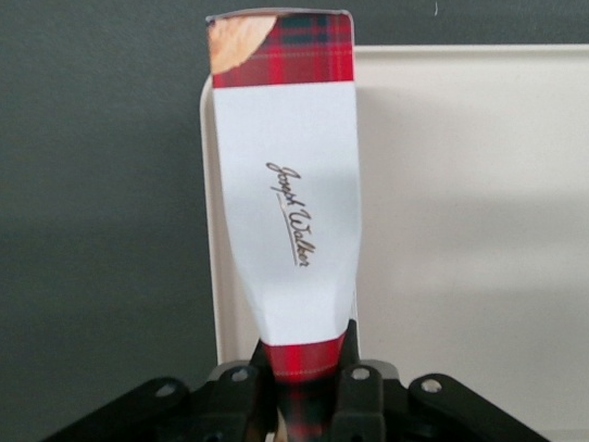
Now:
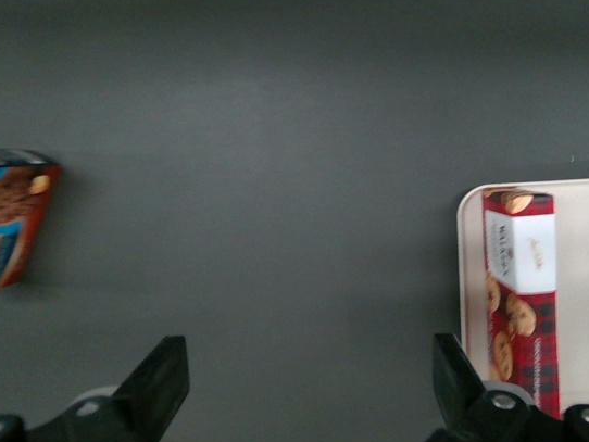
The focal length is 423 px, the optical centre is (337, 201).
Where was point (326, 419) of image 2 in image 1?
out of view
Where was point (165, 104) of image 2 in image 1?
out of view
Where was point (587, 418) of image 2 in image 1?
on the gripper
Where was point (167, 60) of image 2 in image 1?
out of view
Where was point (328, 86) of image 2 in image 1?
out of view
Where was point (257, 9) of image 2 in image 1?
out of view
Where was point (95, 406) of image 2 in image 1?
on the gripper
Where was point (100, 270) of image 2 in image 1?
out of view
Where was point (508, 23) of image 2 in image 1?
out of view
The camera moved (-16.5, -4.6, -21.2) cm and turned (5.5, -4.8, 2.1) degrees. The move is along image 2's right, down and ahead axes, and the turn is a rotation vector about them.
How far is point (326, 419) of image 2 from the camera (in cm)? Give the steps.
In image 1: out of view, so can't triangulate
Depth ~ 48.9 cm
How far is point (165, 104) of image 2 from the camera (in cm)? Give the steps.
In image 1: out of view, so can't triangulate
Depth ~ 47.1 cm
